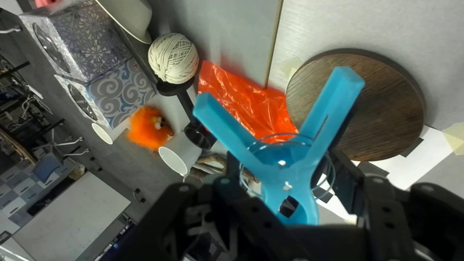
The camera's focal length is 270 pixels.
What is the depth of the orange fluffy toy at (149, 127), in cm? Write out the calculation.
True size ≈ 10.3 cm
Endpoints: (133, 142), (163, 115)
Apparent size = √((163 - 133)² + (142 - 115)²) = 40 px
Depth = focal length · true size / apparent size = 270 · 10.3 / 40 = 69.5 cm
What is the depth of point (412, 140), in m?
0.312
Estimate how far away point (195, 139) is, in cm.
58.0
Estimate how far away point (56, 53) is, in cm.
45.2
